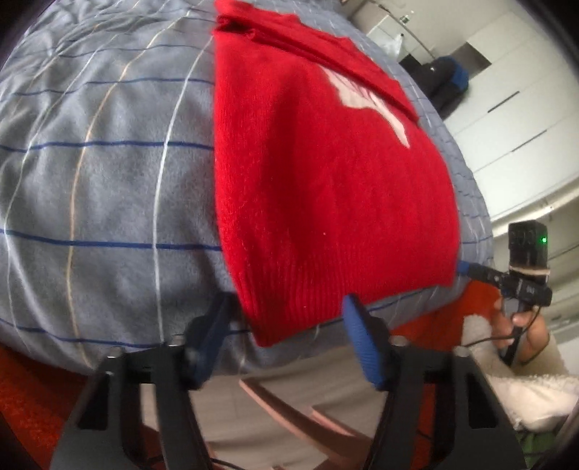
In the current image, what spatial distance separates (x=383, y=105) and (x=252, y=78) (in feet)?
0.613

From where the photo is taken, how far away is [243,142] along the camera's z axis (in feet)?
0.334

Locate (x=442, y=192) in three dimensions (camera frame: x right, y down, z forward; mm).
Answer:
(192, -59, 225)

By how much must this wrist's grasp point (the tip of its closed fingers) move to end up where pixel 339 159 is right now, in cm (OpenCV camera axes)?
(3.5, -8.7, 0.8)

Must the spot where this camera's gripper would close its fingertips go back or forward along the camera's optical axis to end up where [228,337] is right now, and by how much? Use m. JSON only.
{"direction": "back", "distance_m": 0.026}

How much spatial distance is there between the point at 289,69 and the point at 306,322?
0.579 ft

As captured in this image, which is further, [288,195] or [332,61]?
[332,61]

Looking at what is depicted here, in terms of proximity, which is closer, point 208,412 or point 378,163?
point 378,163

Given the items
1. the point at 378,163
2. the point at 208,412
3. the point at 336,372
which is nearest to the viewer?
the point at 378,163

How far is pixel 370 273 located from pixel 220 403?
0.701m

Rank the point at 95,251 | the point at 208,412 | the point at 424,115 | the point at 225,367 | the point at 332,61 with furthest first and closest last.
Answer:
the point at 208,412 > the point at 424,115 > the point at 332,61 > the point at 225,367 > the point at 95,251

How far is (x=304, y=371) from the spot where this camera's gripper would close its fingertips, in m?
0.726

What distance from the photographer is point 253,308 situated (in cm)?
10.2

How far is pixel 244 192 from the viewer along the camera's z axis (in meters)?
0.099

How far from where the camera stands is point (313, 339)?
0.138 meters

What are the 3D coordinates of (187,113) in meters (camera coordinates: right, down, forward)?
(-0.051, -0.064, 0.092)

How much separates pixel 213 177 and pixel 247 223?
0.027 meters

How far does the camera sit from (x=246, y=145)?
0.102m

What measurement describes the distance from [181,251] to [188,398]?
5.9 cm

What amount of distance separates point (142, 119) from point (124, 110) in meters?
0.014

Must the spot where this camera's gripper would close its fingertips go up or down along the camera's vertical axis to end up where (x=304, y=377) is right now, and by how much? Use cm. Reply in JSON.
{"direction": "down", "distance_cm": 46.3}

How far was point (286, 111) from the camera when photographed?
121 mm

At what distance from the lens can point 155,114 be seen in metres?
0.083

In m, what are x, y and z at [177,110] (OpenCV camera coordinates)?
(-0.056, -0.065, 0.090)

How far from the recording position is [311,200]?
12.3cm

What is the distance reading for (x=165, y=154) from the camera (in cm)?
8.5

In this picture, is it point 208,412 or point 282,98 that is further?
point 208,412
